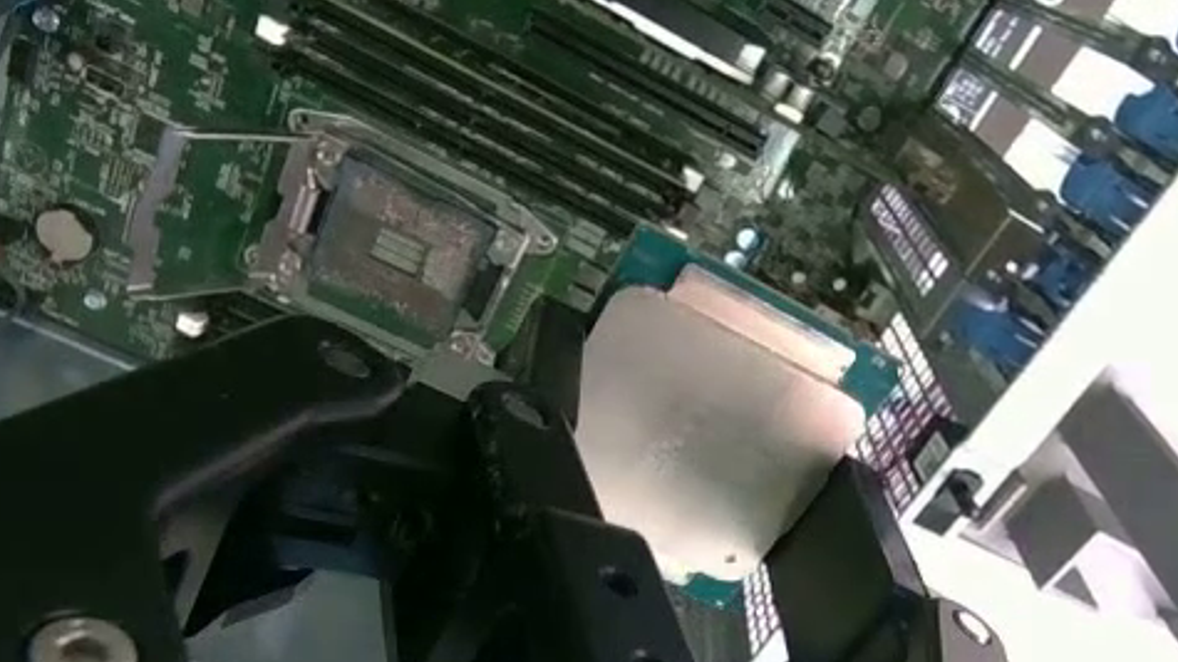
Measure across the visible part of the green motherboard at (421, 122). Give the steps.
Real span ≈ 32.2 cm
Opposite edges: (6, 122), (913, 122)
Span in pixels = 913 − 6 = 907 px
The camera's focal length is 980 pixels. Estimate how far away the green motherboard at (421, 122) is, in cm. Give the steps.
Depth = focal length × real span / span in pixels = 980 × 32.2 / 907 = 34.8 cm
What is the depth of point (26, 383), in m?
0.355
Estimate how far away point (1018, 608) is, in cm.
48.1
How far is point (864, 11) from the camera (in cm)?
32.3
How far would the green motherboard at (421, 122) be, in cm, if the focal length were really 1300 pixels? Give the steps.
Depth = focal length × real span / span in pixels = 1300 × 32.2 / 907 = 46.2 cm
